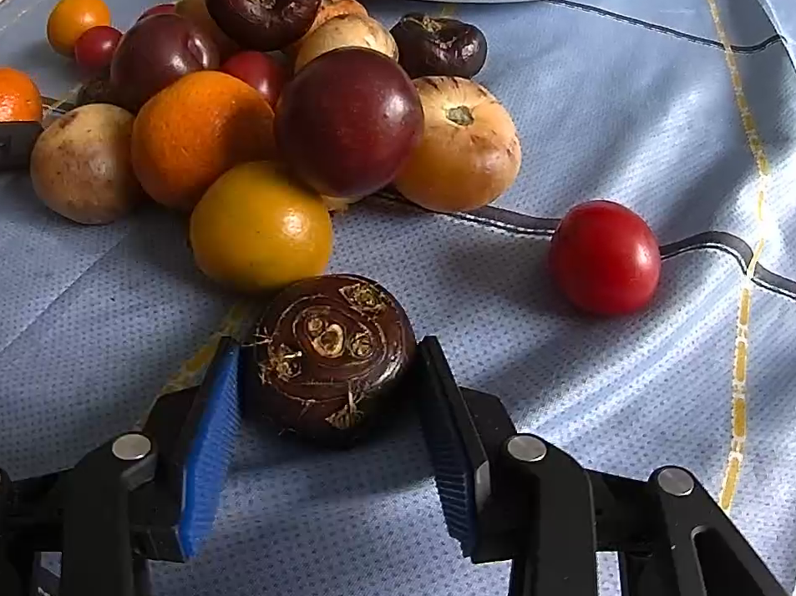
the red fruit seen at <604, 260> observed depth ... 119 mm
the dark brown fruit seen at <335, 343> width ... 34 mm
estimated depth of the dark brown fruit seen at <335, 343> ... 110 mm
